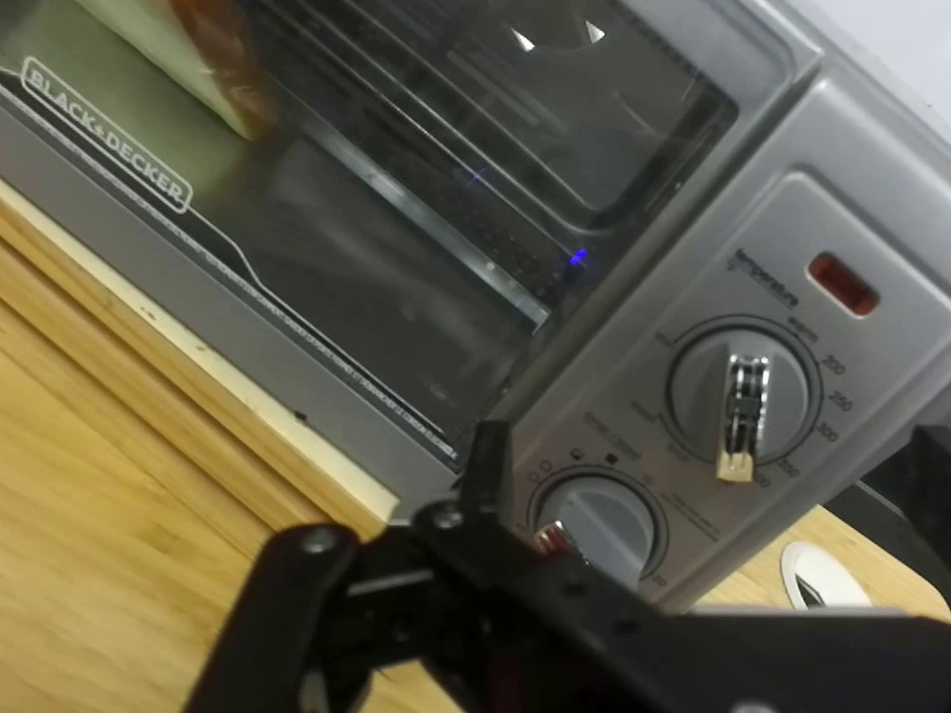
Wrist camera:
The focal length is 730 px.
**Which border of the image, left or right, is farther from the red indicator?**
left

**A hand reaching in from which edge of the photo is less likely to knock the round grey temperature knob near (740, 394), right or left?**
left

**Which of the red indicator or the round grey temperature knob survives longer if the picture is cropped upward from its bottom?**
the red indicator

